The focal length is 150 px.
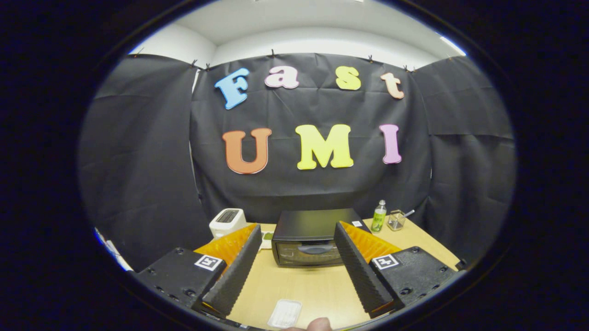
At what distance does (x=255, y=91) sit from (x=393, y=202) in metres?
1.347

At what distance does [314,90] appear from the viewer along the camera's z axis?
2.856 ft

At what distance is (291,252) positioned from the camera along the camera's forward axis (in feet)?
1.413

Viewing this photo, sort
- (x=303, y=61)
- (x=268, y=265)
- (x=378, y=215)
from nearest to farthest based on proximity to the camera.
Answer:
(x=268, y=265)
(x=378, y=215)
(x=303, y=61)

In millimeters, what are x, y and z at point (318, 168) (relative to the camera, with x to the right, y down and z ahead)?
(122, 6, 906)

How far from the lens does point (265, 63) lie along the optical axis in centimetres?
85.5

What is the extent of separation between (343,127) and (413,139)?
581 mm

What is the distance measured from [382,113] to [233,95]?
1068 millimetres

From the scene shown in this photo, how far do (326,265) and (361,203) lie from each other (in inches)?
23.19

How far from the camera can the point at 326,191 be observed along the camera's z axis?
35.66 inches

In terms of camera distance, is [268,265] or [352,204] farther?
[352,204]

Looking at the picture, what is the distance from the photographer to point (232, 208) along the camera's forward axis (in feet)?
3.033

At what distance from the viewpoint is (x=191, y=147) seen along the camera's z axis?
87.2cm

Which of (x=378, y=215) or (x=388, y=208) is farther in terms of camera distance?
(x=388, y=208)

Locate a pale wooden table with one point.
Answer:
(317, 290)

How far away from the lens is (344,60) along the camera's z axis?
82.7 centimetres

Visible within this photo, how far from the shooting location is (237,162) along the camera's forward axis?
2.981 feet

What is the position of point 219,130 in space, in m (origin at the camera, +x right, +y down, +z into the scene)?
(-0.557, -0.297, 0.903)
